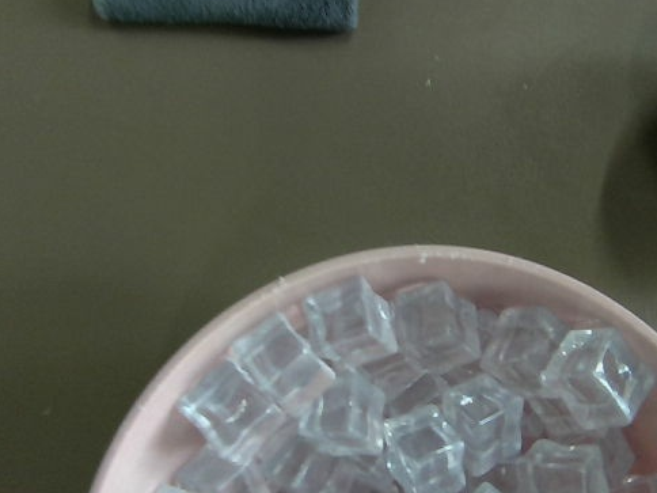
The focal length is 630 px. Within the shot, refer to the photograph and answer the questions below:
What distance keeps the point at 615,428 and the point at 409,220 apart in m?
0.13

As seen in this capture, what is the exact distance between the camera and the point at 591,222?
0.29m

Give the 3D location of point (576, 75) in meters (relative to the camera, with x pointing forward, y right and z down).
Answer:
(0.303, 0.120, -0.083)

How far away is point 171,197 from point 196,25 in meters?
0.09

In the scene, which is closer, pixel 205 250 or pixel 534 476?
pixel 534 476

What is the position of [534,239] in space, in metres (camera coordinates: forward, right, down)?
(0.286, 0.095, -0.003)

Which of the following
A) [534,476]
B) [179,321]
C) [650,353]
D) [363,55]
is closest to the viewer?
[650,353]

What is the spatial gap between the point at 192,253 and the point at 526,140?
0.17m

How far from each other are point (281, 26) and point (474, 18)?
94mm

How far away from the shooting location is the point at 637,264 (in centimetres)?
28.3

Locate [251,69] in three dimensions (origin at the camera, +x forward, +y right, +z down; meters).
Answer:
(0.306, -0.036, -0.084)

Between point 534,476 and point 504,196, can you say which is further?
point 504,196

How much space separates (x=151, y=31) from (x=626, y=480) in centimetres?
28.1

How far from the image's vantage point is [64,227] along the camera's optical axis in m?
0.29

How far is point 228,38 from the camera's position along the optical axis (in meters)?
0.31

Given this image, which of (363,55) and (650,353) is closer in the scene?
(650,353)

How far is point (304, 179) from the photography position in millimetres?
295

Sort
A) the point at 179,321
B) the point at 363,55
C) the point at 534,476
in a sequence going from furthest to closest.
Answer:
1. the point at 363,55
2. the point at 179,321
3. the point at 534,476

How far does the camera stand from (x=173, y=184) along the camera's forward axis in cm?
29.5

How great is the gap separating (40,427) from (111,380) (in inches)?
1.39

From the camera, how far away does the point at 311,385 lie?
0.20 m

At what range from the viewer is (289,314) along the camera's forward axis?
19.8 centimetres

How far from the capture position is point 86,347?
11.06 inches
